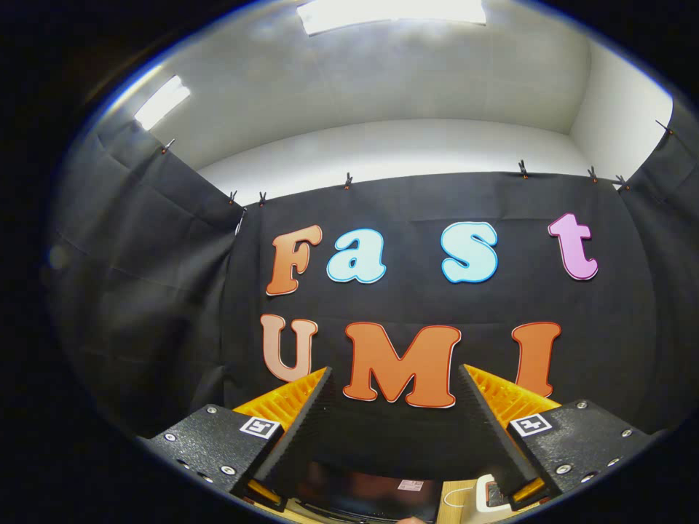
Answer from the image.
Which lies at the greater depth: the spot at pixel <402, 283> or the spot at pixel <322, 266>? the spot at pixel <322, 266>
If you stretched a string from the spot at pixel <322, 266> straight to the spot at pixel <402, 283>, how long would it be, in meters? roughly 0.310 metres
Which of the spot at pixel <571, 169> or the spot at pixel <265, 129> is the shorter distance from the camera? the spot at pixel <571, 169>
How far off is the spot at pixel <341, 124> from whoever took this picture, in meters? roughly 2.208 metres
